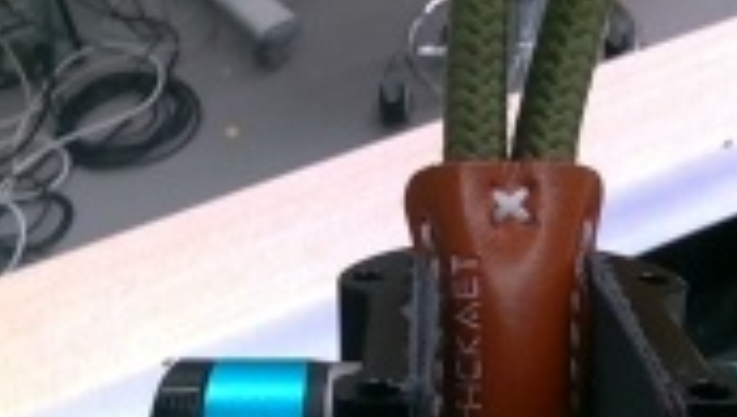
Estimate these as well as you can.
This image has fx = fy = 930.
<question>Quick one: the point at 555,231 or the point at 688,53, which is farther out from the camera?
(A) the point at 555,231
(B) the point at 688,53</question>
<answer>B</answer>
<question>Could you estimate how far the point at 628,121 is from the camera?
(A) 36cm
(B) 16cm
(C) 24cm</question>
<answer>A</answer>
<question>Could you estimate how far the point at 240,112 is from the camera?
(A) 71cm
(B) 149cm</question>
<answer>B</answer>
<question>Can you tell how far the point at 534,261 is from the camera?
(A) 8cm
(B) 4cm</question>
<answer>A</answer>
